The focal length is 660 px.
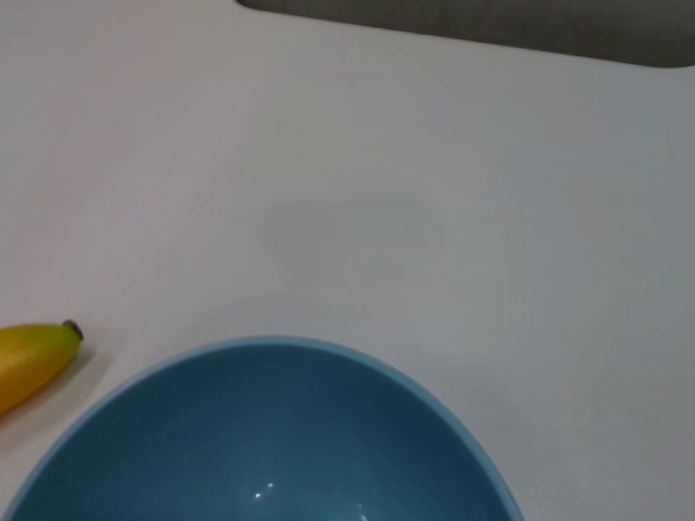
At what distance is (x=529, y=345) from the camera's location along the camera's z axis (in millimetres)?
323

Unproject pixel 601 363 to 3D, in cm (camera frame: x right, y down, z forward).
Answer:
(11.6, 4.8, 31.2)

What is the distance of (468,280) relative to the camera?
35.2 cm

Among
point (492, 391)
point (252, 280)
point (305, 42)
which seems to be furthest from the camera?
point (305, 42)

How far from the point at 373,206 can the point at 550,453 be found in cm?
17.4

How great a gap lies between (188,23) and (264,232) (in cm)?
25.5

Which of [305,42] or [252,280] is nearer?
[252,280]

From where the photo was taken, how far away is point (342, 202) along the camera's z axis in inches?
15.71

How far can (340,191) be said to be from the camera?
0.406 m

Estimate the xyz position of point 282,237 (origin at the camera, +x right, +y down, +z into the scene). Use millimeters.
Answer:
(-42, -15, 386)

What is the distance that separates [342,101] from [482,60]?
0.347 feet

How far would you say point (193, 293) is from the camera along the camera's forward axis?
36.6 cm

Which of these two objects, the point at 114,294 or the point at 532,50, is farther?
the point at 532,50

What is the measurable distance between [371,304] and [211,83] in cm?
24.3

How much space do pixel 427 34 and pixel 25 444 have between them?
1.311 ft

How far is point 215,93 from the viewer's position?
48.4 cm

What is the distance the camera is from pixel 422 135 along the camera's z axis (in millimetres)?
431

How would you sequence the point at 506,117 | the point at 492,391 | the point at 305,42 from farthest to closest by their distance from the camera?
the point at 305,42
the point at 506,117
the point at 492,391

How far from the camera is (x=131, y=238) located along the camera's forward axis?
15.71 inches

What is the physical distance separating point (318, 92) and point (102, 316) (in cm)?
21.8

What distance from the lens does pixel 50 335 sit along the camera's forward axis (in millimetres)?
328

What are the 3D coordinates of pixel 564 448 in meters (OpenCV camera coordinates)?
(0.091, 0.081, 0.288)

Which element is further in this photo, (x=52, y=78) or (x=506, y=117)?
(x=52, y=78)
